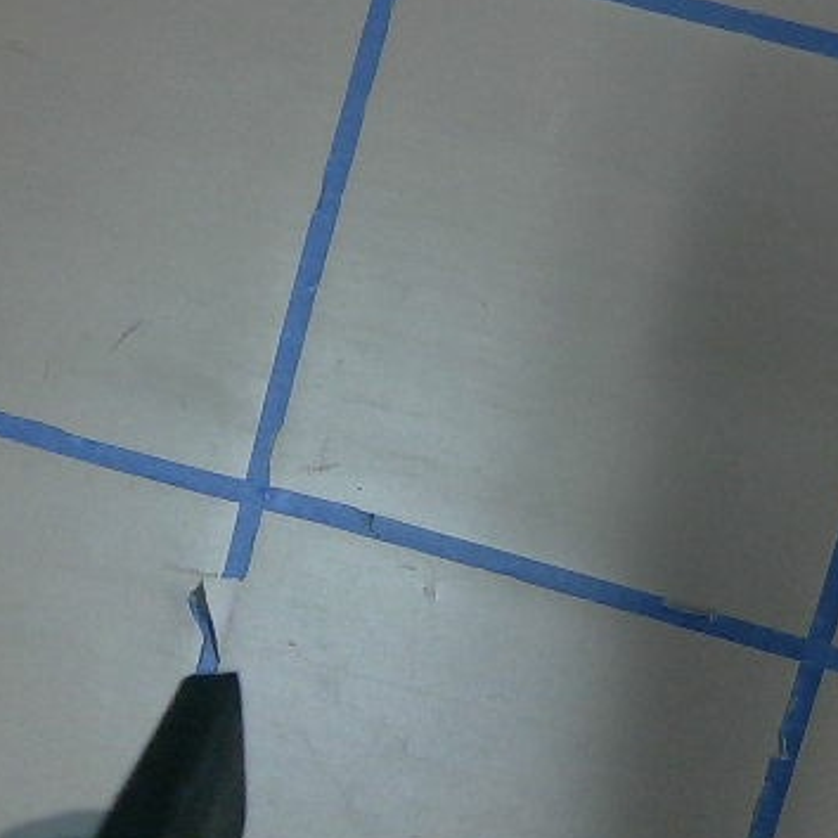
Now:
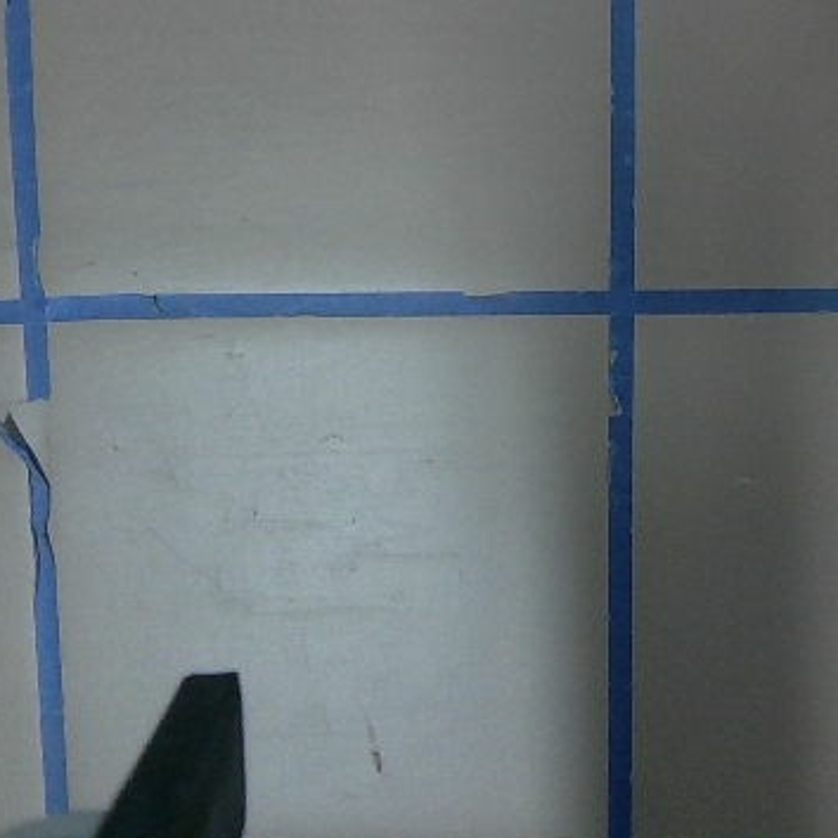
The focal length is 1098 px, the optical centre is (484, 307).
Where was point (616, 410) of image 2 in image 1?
[781, 754]
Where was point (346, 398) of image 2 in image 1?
[523, 665]
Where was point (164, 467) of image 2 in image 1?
[331, 677]
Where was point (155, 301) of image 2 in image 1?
[369, 520]
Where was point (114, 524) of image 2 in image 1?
[268, 715]
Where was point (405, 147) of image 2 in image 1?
[649, 447]
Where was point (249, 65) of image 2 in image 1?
[524, 329]
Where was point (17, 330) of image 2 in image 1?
[233, 508]
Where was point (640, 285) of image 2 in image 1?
out of view
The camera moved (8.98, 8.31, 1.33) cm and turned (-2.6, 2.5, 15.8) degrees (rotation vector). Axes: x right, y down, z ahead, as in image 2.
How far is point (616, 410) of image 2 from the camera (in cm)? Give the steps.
In image 1: (781, 754)
Lens distortion: small
Without the rotation = (781, 754) rotated by (2.6, -2.5, -15.8) degrees = (827, 604)
Disparity in x = 827 - 616 = 211 px
Pixels from centre = 827 - 484 = 343 px
Depth = (focal length · move right - pixels from centre · move ahead) / disparity = (1098 · 8.98 - 343 · 1.33) / 211 = (9860.04 - 456.19) / 211 = 9403.85 / 211 = 44.6 cm
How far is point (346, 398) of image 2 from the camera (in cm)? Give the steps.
In image 1: (523, 665)
Lens distortion: small
Without the rotation = (523, 665) rotated by (2.6, -2.5, -15.8) degrees = (563, 593)
Disparity in x = 563 - 346 = 217 px
Pixels from centre = 563 - 484 = 79 px
Depth = (focal length · move right - pixels from centre · move ahead) / disparity = (1098 · 8.98 - 79 · 1.33) / 217 = (9860.04 - 105.07) / 217 = 9754.97 / 217 = 45.0 cm
